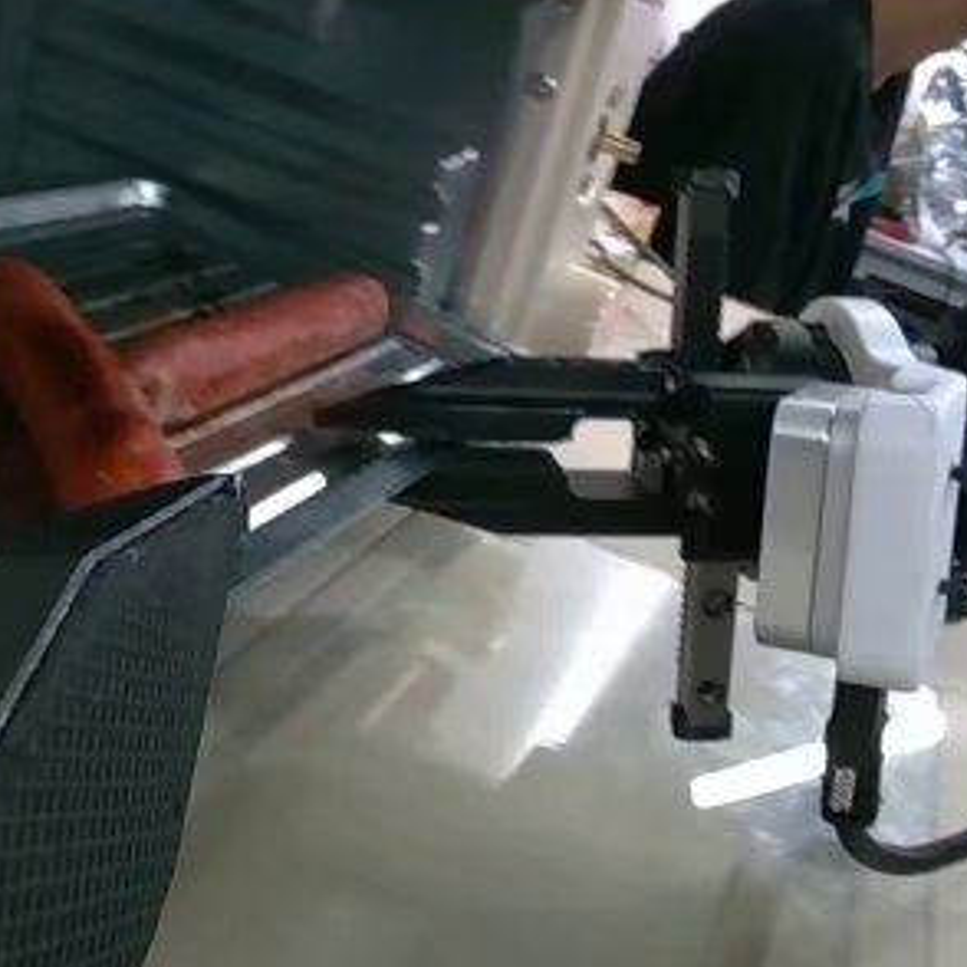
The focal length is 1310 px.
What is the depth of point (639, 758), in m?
0.36
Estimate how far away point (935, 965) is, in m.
0.31
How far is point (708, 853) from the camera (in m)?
0.33
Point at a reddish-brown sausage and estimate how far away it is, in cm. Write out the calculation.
Position in the image: (70, 389)
Endpoints: (12, 405), (110, 352)
Apparent size = √((110 − 12)² + (405 − 352)²) = 111 px
Real size ≈ 2.2 cm
Depth = focal length × real size ÷ apparent size = 1310 × 2.2 ÷ 111 = 26.0 cm
